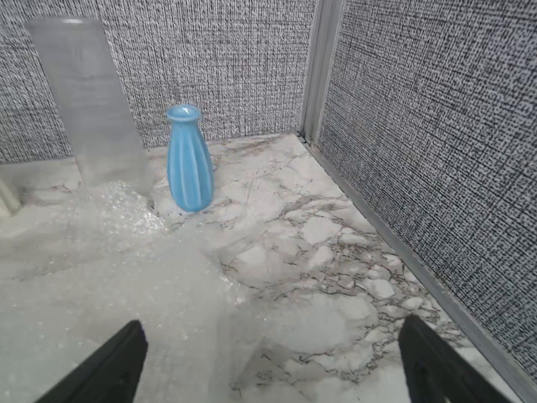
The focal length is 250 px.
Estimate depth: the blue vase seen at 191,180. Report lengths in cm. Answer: The camera depth at the blue vase seen at 191,180 is 31.5 cm.
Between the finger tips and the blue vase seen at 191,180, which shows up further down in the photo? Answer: The finger tips are further down in the photo.
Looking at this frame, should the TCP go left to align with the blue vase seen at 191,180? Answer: Yes.
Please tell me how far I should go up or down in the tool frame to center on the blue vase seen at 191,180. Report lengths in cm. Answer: The up/down move of the end effector in its own frame that lines it up with the blue vase seen at 191,180 is 3.7 cm down.
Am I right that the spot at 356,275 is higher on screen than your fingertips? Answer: Yes.
